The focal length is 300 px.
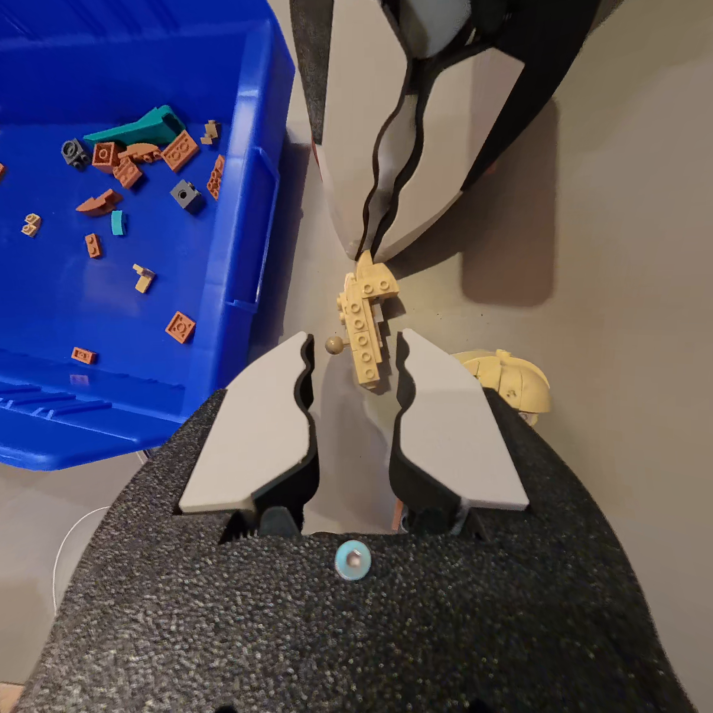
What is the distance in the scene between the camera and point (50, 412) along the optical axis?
0.414 feet

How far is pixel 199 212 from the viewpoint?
0.671 feet

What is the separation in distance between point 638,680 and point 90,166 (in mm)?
353

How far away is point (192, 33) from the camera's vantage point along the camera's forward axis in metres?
0.151

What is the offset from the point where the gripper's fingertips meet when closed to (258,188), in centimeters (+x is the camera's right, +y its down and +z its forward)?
(-4.9, -7.6, 0.9)

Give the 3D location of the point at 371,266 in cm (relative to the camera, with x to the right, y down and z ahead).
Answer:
(0.8, -4.7, 15.6)

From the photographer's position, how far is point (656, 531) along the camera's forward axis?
0.483 ft

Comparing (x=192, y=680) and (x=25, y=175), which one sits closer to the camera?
(x=192, y=680)

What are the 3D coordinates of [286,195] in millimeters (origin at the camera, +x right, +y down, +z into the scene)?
(-45, -105, 195)

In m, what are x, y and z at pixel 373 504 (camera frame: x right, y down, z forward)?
(0.010, 0.086, 0.174)

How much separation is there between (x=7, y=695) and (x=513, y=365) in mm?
404

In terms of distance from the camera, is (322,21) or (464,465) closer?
(464,465)

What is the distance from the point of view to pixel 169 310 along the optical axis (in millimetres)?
205

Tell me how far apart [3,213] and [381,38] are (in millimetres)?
322

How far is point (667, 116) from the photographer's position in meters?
0.155

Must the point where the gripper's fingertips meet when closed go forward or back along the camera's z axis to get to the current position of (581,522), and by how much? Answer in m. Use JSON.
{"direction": "back", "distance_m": 0.085}

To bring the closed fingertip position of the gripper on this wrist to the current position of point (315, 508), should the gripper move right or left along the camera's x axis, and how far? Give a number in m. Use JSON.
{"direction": "left", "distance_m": 0.024}

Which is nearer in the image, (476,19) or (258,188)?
(476,19)

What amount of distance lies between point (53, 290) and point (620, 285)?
1.220ft

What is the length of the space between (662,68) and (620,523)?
0.236 m

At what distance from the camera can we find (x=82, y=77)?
7.47 inches

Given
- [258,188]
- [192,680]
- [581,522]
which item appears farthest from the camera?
[258,188]

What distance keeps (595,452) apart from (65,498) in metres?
0.339

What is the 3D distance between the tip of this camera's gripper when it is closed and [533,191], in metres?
0.130

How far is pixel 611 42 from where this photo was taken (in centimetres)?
16.2

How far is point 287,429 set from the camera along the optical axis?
0.259 feet

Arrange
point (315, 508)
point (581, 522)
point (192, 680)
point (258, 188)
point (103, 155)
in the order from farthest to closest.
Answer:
point (103, 155)
point (315, 508)
point (258, 188)
point (581, 522)
point (192, 680)
